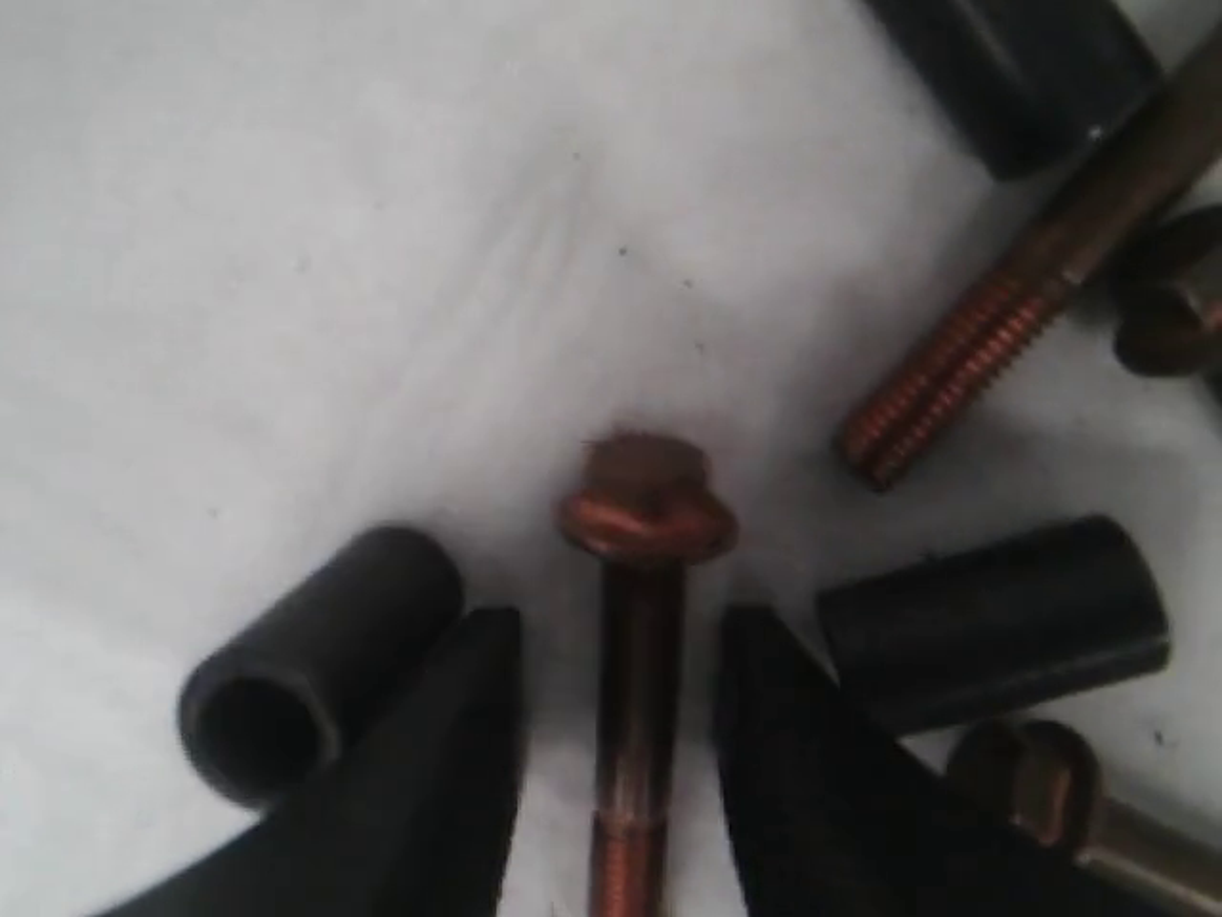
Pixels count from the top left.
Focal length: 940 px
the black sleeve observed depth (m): 0.088
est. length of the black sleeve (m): 0.035
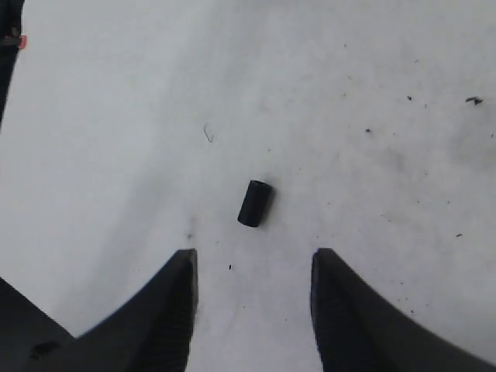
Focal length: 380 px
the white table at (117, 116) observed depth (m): 0.418
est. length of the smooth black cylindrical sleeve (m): 0.036
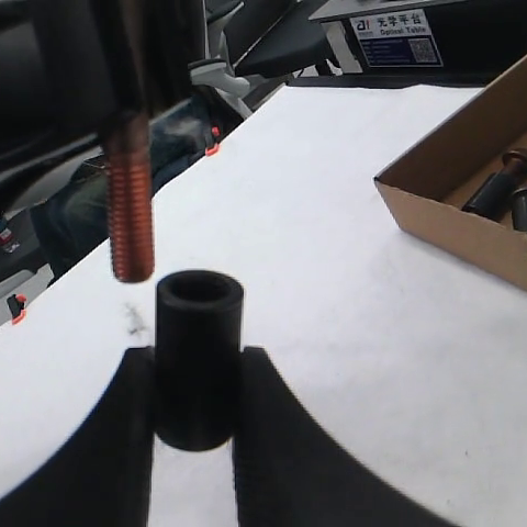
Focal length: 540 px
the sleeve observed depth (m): 0.100
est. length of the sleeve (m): 0.036
